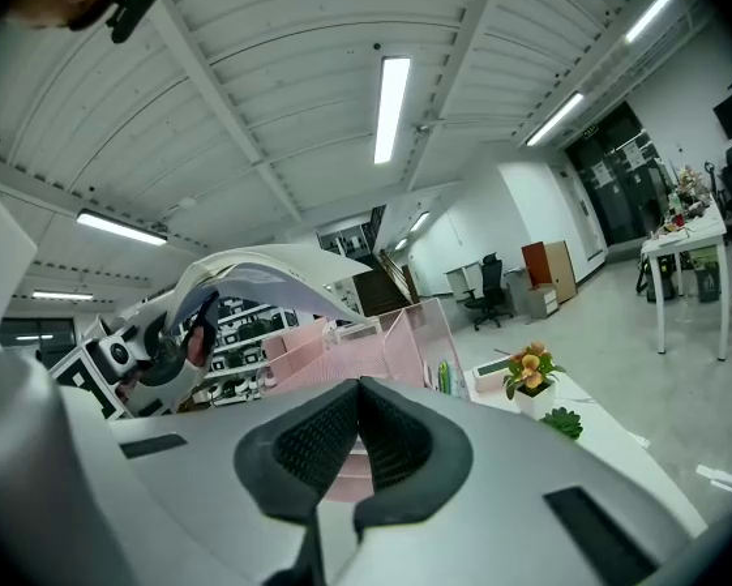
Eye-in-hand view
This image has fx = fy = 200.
Between the spot at column 248, row 242 and the spot at column 380, row 283, the greater distance from the camera belongs to the spot at column 380, row 283.
From the viewpoint of this photo, the spot at column 428, row 255 is 5.56 m away.
For the spot at column 394, row 154 versus the spot at column 491, row 287, closer to the camera is the spot at column 394, row 154.
The distance between the camera and the spot at column 282, row 178 comes out to 2.22 m.
From where the picture was taken, the spot at column 409, row 218 is about 4.80 m away.
From the spot at column 380, row 283 to the spot at column 491, row 287 it is 3.81 m.
